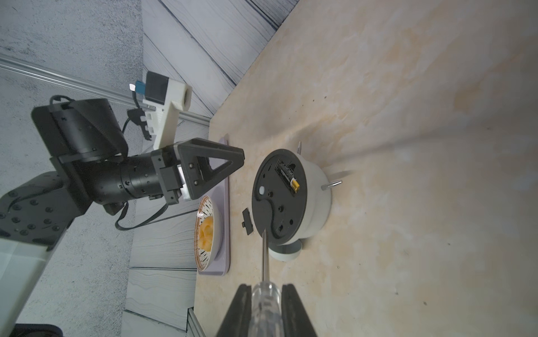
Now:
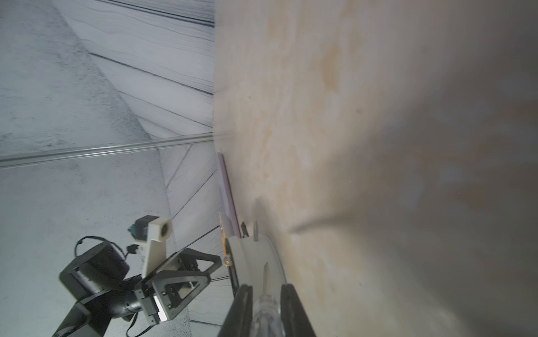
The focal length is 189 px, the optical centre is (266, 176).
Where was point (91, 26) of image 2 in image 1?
out of view
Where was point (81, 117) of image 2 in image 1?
[78, 38]
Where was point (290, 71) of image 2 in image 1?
[404, 88]
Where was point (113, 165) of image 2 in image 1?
hidden
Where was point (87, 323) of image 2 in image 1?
moved
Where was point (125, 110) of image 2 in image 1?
[136, 55]
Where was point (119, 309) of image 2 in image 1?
moved
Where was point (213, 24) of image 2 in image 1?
[275, 25]
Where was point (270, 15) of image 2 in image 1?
[392, 45]
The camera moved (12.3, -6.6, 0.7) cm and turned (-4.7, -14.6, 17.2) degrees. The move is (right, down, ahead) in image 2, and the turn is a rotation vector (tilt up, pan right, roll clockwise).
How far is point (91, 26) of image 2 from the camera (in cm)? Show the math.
Match in image 1: out of view, so can't triangulate
Depth by eye ≈ 34.7 cm
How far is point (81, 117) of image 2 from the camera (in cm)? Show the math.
Match in image 1: (78, 38)
Lens distortion: small, but non-square pixels can throw off triangulation
Depth by eye ≈ 54.4 cm
